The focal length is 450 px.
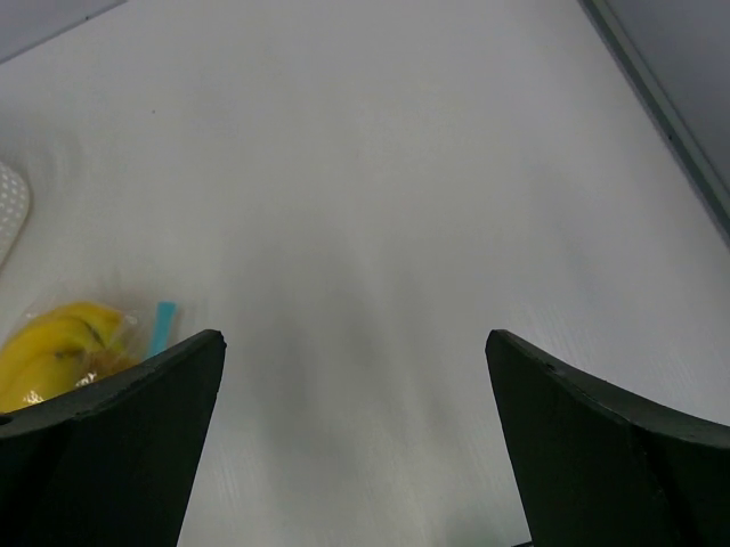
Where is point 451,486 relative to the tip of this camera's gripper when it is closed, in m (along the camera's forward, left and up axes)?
(0.197, -0.071, -0.143)

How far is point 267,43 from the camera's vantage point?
1.614 ft

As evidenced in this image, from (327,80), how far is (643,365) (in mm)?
390

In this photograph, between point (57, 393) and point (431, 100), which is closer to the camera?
point (57, 393)

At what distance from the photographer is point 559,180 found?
38.1 cm

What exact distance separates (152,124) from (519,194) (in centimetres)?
40.6

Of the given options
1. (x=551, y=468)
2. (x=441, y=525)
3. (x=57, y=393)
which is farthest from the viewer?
(x=57, y=393)

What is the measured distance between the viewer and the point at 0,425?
7.3 centimetres

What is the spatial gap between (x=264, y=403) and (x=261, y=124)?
283 mm

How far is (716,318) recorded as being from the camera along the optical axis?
0.33m

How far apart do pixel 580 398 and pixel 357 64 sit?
445 mm

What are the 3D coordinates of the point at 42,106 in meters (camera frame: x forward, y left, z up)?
(0.553, 0.404, 0.214)

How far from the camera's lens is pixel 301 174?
44.2cm

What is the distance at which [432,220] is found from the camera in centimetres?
40.0

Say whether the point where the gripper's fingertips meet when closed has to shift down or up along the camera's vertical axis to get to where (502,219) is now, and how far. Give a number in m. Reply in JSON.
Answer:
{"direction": "up", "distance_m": 0.070}

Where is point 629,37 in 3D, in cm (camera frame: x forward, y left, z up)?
(39.5, -23.6, 21.5)

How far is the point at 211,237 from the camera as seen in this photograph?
45.0 centimetres

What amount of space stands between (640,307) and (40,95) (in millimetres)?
708

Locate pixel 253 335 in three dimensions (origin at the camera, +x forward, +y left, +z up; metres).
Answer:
(0.414, 0.103, -0.054)

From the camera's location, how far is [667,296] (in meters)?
0.34

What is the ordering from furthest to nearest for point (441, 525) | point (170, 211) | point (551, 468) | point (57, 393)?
point (170, 211) → point (57, 393) → point (441, 525) → point (551, 468)

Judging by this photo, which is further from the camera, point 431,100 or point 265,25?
point 265,25

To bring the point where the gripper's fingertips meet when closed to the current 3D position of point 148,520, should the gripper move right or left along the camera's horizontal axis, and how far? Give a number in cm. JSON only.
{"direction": "left", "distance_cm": 4.4}

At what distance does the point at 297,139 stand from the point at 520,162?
0.716 feet

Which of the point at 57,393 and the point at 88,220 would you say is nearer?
the point at 57,393

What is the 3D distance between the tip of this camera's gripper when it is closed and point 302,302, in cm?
26.7

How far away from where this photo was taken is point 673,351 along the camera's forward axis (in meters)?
0.33
